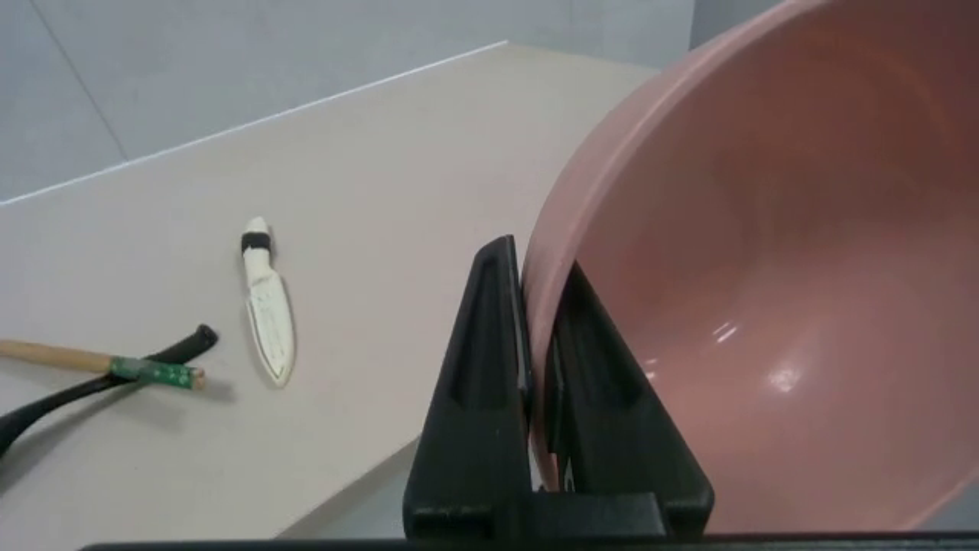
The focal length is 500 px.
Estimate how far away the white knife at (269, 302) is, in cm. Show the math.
Physical size: about 2.5 cm
Edges: (249, 306), (286, 299)
Size in the image = sqrt((286 - 249)^2 + (306 - 299)^2) = 38 px
Depth = focal length * physical size / size in the image = 500 * 2.5 / 38 = 32.9 cm
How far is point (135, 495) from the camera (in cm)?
23.7
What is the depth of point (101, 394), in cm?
29.4
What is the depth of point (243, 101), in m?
0.677
